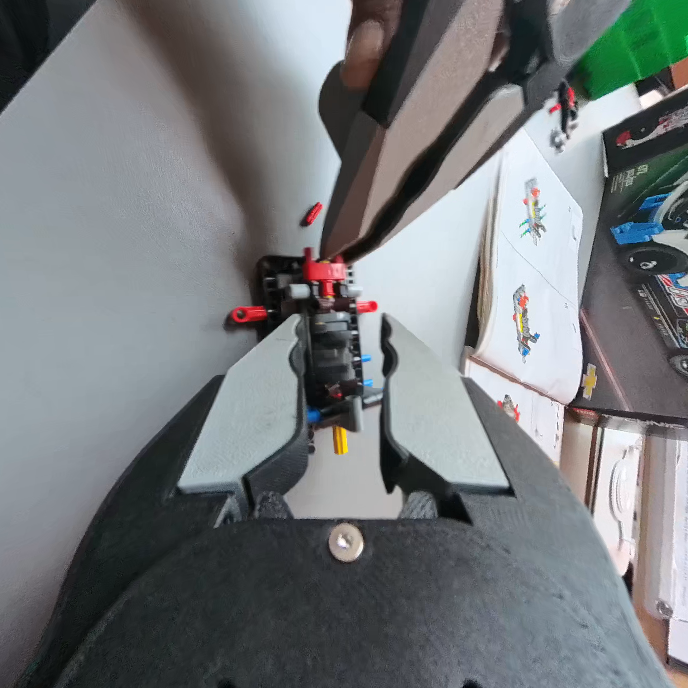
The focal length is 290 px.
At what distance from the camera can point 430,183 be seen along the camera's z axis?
0.420 feet

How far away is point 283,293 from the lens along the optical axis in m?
0.14

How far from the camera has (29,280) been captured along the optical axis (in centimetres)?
10.6

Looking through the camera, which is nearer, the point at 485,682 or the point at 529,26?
the point at 485,682

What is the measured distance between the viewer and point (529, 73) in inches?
4.34

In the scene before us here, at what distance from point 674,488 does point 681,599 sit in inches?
4.08

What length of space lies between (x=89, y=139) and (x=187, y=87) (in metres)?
0.05

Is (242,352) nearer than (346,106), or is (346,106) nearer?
(346,106)

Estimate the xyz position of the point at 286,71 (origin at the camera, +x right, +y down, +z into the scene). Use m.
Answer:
(-0.032, -0.154, 0.163)

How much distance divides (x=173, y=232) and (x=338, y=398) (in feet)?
0.35

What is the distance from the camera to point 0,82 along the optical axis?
10.4 cm

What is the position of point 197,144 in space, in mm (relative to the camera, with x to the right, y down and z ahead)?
(-70, -95, 137)

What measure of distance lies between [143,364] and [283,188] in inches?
4.53

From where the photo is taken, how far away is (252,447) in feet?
0.23

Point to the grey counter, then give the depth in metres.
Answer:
[111,260], 0.119 metres

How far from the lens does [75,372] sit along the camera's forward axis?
11.2cm

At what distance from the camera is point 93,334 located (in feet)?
0.38
